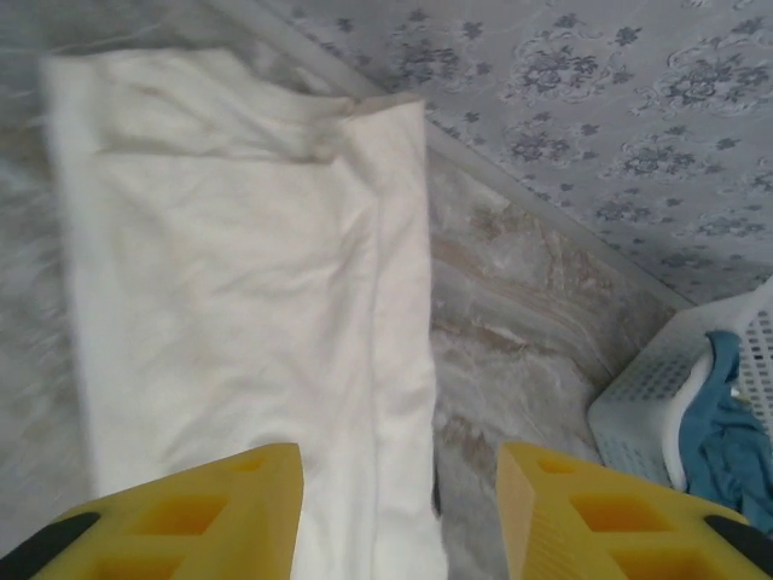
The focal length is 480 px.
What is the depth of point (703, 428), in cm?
37.4
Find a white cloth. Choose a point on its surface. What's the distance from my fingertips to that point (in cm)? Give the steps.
Where the fingertips would meet: at (399, 469), depth ≈ 9.3 cm
White cloth: at (248, 241), depth ≈ 29.0 cm
Ahead = object depth - fingertip depth = 29.0 - 9.3 = 19.7 cm
Right of the fingertips ≈ -9.0 cm
Down from the fingertips ≈ -6.5 cm
Distance = sqrt(ahead^2 + right^2 + down^2) = sqrt(19.7^2 + (-9.0)^2 + (-6.5)^2) = 22.6 cm
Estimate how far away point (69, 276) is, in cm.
24.3
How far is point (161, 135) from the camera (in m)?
0.266
